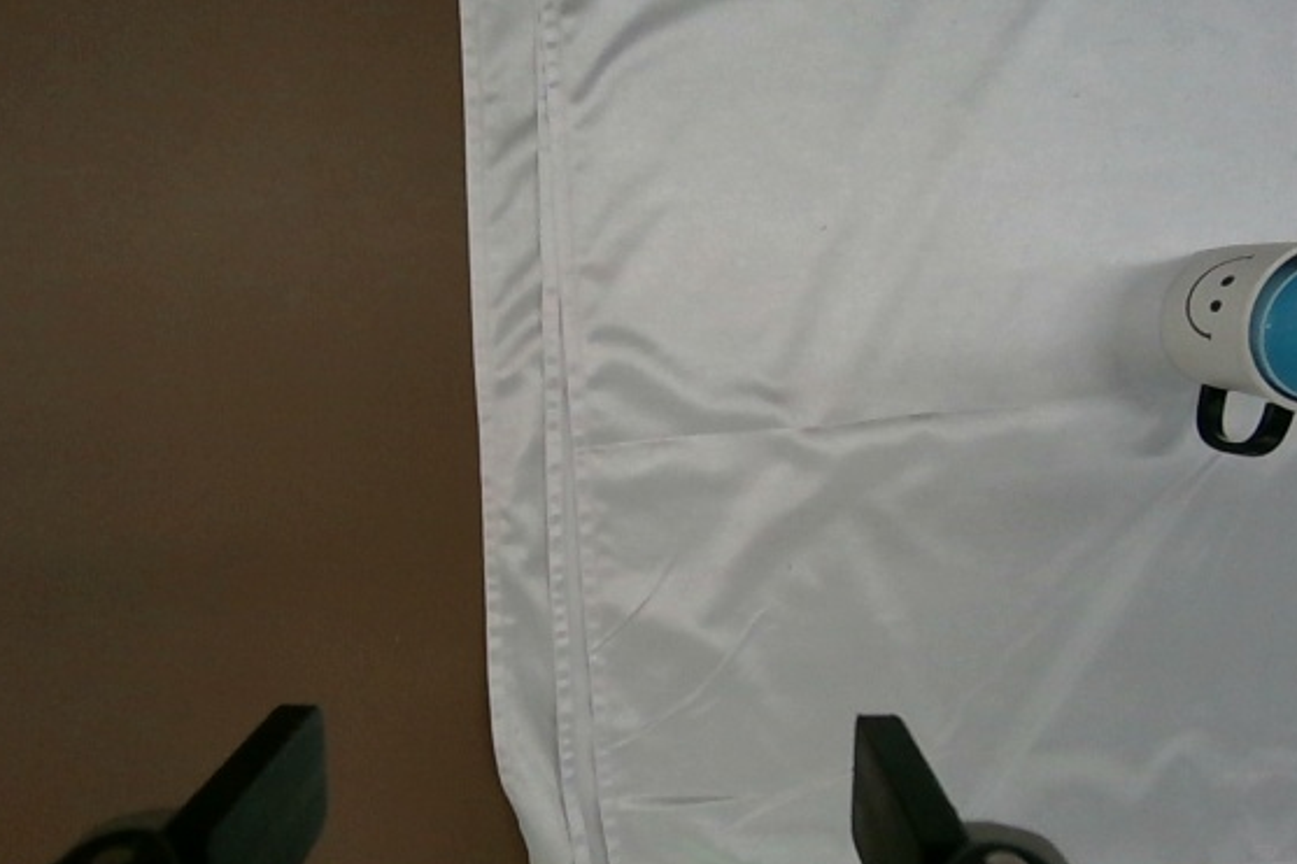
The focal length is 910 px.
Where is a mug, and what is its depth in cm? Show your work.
Pixel: (1274, 322)
Endpoints: (1273, 243), (1273, 448)
Span in the image = 448 - 243 = 205 px
Real span ≈ 11.4 cm
Distance = focal length * real span / span in the image = 910 * 11.4 / 205 = 50.6 cm
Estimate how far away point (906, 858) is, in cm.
11.8
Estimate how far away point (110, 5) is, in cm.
52.0
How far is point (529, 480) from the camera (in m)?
0.569
